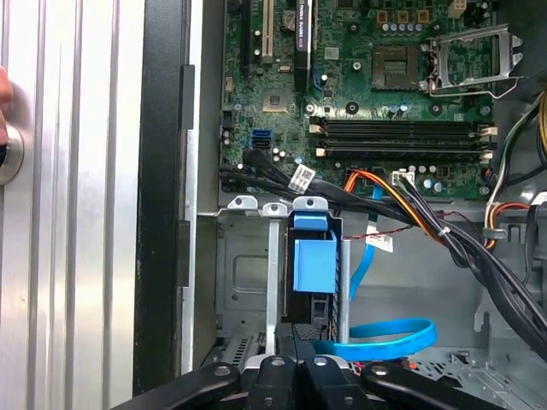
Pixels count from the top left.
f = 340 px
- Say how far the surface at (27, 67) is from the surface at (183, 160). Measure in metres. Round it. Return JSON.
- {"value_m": 0.31}
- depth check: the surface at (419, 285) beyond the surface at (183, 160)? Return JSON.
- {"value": true}
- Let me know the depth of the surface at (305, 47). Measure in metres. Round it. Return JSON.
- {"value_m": 0.24}
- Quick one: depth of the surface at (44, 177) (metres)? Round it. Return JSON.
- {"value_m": 0.35}
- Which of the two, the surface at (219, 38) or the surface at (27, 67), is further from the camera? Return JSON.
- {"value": "surface at (27, 67)"}
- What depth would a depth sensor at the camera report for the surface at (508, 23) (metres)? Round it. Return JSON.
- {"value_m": 0.28}
